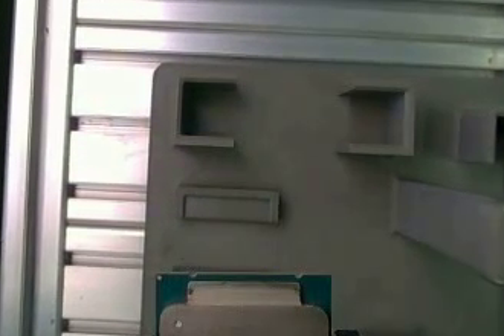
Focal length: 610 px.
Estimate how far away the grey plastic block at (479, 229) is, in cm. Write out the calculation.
Physical size ≈ 2.7 cm
Edges: (473, 268), (486, 197)
Size in pixels = √((486 − 473)² + (268 − 197)²) = 72 px
Depth = focal length × physical size / size in pixels = 610 × 2.7 / 72 = 22.9 cm
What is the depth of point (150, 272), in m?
0.349
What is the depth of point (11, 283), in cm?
35.7
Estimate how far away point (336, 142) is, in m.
0.352
